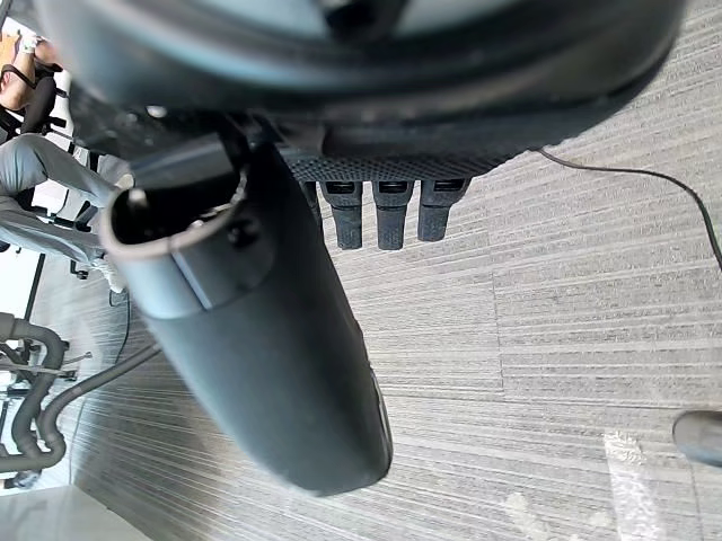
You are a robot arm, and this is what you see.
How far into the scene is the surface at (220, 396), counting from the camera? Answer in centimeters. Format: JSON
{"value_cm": 6.3}
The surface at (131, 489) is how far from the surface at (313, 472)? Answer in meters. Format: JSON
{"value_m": 1.598}
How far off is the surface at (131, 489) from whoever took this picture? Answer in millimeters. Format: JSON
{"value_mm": 1224}
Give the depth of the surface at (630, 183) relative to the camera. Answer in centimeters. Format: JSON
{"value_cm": 53.4}
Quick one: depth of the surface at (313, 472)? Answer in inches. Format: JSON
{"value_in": 3.0}
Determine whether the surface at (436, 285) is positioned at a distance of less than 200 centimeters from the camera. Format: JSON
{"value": true}
